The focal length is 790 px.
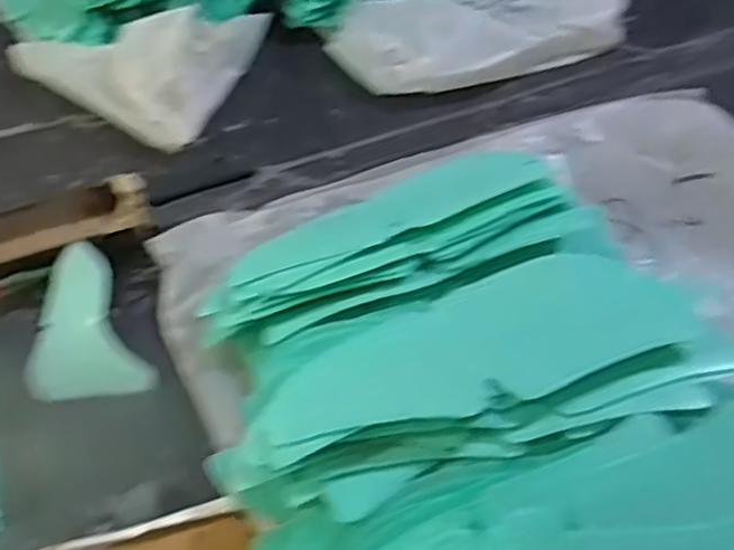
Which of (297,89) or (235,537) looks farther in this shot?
(297,89)

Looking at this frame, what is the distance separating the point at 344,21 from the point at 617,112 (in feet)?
0.947

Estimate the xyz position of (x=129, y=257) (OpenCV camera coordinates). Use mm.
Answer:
(-174, -13, 568)

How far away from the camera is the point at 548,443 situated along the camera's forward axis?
415 mm

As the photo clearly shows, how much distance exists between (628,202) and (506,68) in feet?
0.605

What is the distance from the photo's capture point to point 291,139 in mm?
705

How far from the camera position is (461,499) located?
1.305 feet

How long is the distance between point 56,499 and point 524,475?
0.274 meters

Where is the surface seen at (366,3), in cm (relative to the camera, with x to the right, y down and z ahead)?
(-0.1, -27.6, 80.2)

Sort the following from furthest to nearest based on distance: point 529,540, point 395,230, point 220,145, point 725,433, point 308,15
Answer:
point 308,15, point 220,145, point 395,230, point 725,433, point 529,540

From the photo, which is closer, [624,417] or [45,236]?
[624,417]

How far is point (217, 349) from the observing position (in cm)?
51.3

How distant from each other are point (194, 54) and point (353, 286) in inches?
12.84

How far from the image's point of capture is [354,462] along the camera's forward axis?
0.414 meters

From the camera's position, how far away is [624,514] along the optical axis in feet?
1.245

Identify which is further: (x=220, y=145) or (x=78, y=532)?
(x=220, y=145)

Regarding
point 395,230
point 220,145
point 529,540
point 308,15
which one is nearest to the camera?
point 529,540

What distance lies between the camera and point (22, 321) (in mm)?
562

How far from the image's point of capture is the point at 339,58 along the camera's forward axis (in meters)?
0.757

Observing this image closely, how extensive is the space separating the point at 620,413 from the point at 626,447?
0.068 feet

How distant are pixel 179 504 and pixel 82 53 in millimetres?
474

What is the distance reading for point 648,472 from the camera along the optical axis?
1.304ft

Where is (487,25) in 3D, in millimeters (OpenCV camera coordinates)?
(115, -241, 765)
